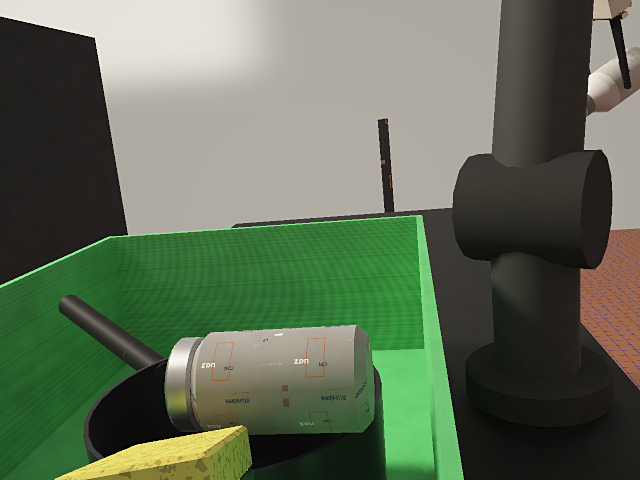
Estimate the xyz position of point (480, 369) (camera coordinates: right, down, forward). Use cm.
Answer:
(16.2, 13.0, 59.7)

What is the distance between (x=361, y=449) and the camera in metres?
0.355

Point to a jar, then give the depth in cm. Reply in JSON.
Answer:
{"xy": [273, 381], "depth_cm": 32.2}

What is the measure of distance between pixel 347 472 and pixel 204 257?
447 millimetres

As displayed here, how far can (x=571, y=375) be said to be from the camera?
1.856ft

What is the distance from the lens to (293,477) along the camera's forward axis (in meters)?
0.322

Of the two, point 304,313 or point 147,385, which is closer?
point 147,385

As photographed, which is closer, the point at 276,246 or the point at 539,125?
the point at 539,125

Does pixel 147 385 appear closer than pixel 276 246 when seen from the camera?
Yes

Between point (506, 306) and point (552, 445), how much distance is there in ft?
0.419

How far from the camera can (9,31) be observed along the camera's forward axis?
1339 millimetres

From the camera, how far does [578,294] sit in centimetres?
56.1

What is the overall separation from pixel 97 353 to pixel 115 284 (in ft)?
0.311

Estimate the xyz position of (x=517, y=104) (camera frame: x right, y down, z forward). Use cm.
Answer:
(17.9, -12.3, 53.8)

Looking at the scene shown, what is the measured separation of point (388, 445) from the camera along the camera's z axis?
1.749ft

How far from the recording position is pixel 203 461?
22.3 cm

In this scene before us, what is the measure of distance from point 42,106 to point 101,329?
1.111 meters

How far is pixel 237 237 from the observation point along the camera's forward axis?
73.5 cm
